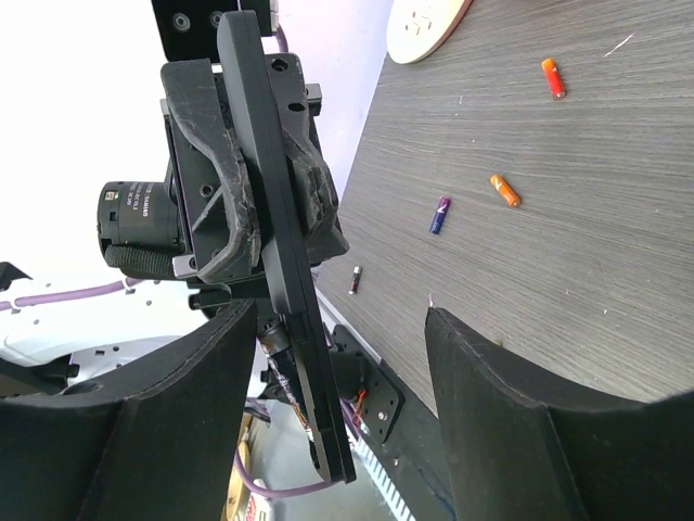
Q1. Can you see if the blue battery @ (445, 203) is left of the fingertips?
A1. No.

Q2. Forward distance along the gripper's axis, fingertips to the blue battery @ (445, 203)? [cm] Number only.
A2. 27.9

